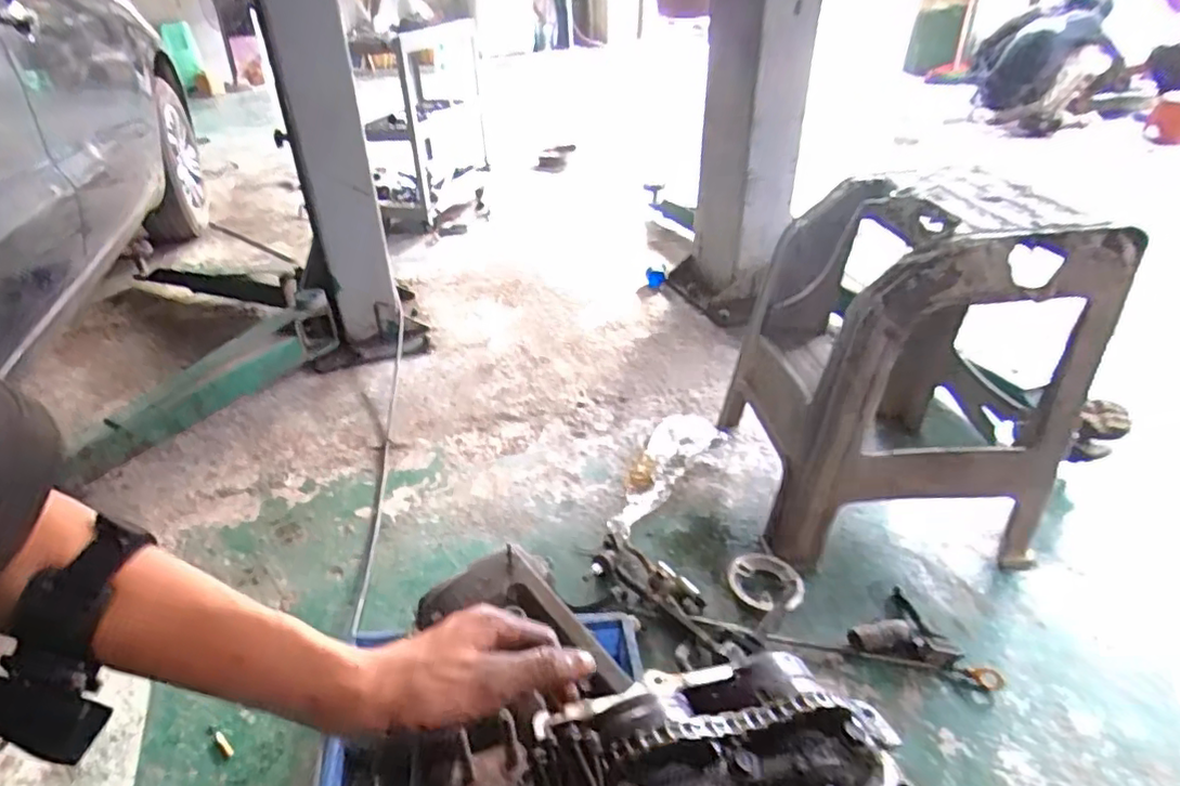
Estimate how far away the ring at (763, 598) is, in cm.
114.9
